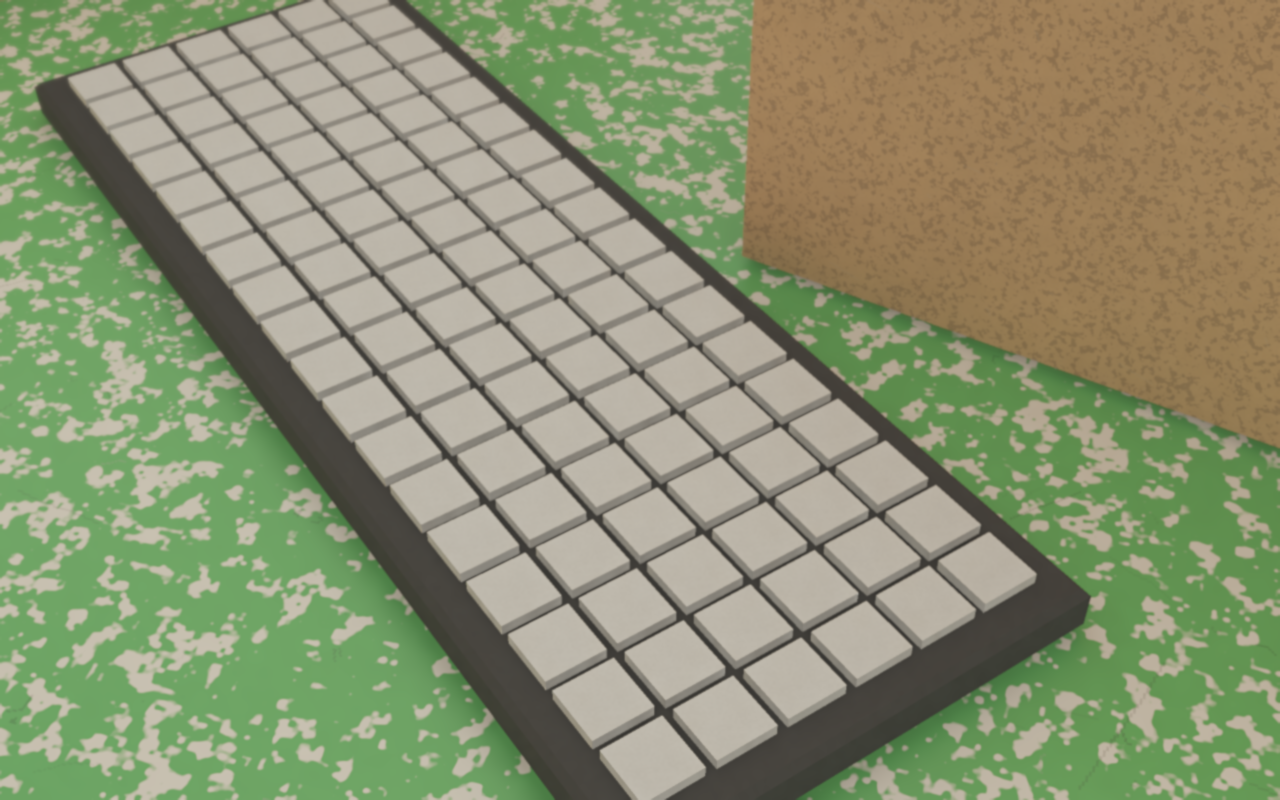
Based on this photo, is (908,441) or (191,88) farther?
(191,88)

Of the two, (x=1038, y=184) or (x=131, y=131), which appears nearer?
(x=1038, y=184)

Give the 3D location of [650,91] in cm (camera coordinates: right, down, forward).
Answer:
(0.4, -10.6, 57.0)

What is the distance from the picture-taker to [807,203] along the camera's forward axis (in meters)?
0.47

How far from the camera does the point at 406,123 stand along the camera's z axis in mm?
526

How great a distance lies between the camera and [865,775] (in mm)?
365

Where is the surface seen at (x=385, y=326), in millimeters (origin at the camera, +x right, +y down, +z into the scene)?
(-70, -20, 453)

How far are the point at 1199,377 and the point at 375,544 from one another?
21.9 cm

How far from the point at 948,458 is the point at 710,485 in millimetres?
71

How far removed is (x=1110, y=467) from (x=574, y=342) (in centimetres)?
14.6

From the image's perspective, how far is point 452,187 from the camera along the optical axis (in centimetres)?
50.4

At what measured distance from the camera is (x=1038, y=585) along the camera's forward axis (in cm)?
38.7

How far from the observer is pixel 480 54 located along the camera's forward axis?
0.59m

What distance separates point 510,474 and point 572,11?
25.8 centimetres

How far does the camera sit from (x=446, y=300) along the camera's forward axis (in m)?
0.46

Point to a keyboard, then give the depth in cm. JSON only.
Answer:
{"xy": [554, 413], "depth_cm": 42.7}

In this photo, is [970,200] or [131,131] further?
[131,131]

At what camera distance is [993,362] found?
46.6 cm
